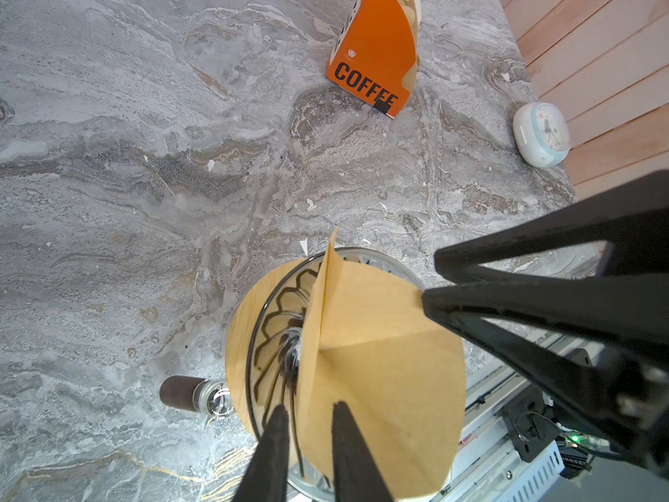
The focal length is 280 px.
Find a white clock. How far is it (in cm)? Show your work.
Location: (540, 122)
Edge pixels: (533, 102), (550, 166)
Span in pixels = √((550 - 533)² + (166 - 102)²) = 66 px
Actual span ≈ 10.4 cm
Depth = focal length · actual span / span in pixels = 280 · 10.4 / 66 = 44.1 cm
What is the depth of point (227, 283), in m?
0.29
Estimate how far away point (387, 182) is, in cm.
38.3
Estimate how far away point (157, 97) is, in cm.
30.1
